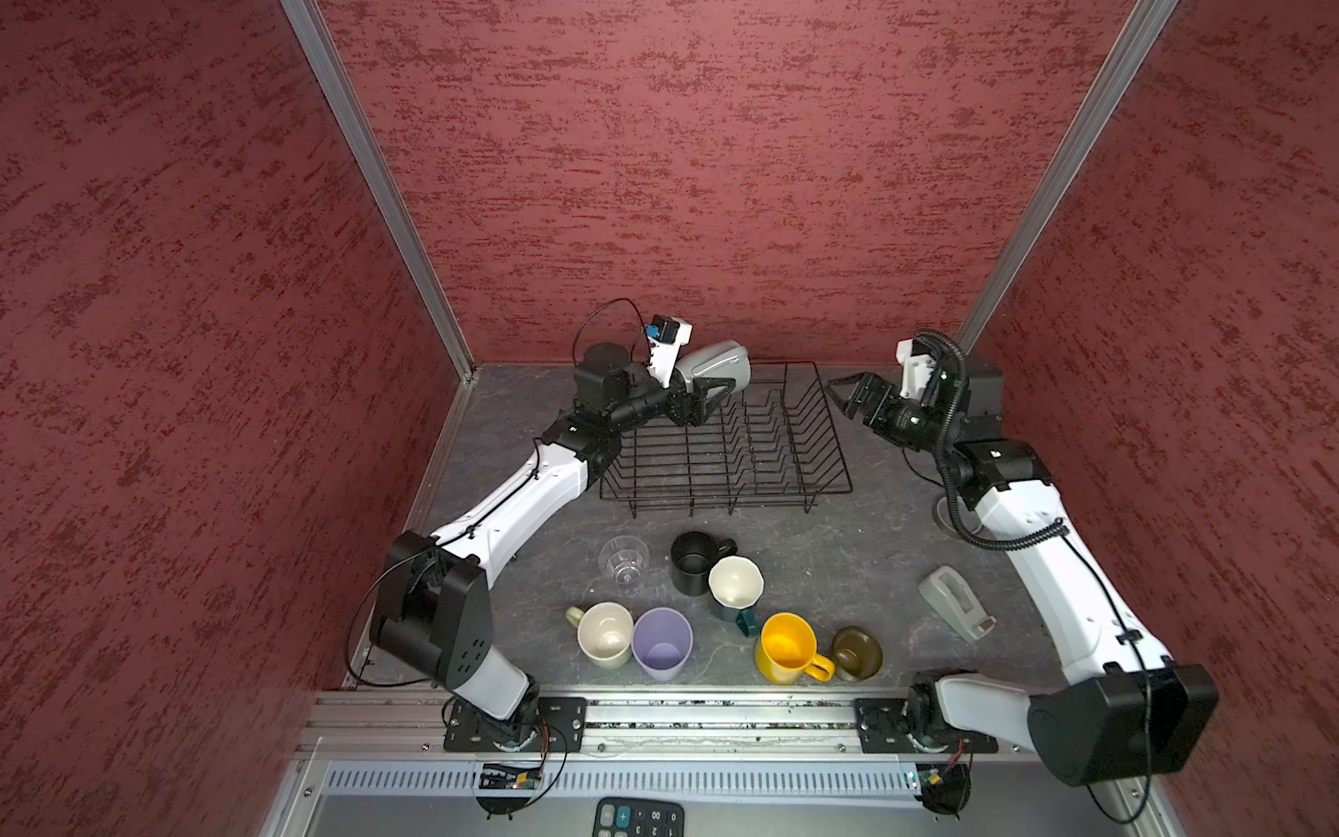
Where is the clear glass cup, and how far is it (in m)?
(624, 561), 0.915 m
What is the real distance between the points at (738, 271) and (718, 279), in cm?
4.5
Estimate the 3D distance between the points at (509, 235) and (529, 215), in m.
0.069
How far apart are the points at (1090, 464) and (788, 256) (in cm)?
64.7
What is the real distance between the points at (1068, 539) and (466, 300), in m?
1.134
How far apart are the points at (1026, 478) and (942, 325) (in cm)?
77.2
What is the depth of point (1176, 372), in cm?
69.9
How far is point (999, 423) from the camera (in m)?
0.574
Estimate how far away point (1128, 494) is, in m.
0.775
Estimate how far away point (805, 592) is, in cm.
89.3
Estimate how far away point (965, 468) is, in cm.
54.0
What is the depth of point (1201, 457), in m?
0.665
